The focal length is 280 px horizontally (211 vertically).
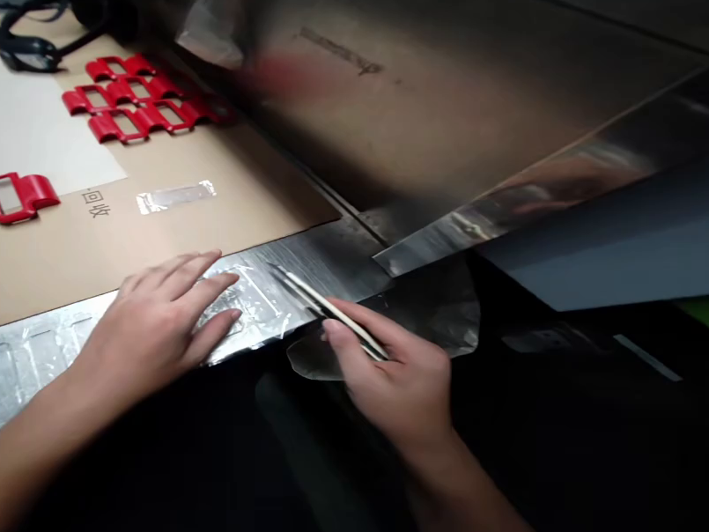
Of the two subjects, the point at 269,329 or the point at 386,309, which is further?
the point at 386,309

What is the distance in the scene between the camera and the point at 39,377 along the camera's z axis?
0.501 ft

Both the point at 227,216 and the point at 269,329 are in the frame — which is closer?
the point at 269,329

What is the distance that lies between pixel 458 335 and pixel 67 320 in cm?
58.4

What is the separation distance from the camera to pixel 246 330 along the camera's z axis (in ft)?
0.84

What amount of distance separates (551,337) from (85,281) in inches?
27.97

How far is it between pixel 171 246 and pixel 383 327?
0.752ft

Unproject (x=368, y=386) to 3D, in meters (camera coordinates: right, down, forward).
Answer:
(0.008, 0.116, 0.231)

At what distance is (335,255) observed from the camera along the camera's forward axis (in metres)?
0.35

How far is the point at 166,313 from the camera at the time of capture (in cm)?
15.5

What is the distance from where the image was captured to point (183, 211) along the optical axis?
28.6 centimetres

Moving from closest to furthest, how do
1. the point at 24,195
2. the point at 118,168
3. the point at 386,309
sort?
the point at 24,195
the point at 118,168
the point at 386,309

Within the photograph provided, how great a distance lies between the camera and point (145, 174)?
28.8 centimetres

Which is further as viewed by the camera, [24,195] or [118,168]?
[118,168]

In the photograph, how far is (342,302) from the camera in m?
0.27

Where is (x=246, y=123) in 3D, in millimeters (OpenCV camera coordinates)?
(-143, -278, 379)

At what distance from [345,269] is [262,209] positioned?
136mm

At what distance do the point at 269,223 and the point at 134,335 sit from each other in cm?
22.7

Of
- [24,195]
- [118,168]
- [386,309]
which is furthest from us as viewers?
[386,309]

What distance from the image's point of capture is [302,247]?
1.096 ft

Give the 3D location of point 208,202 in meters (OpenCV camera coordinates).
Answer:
(-0.167, -0.105, 0.307)

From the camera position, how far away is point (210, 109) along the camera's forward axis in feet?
1.21

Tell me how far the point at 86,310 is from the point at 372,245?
328 millimetres
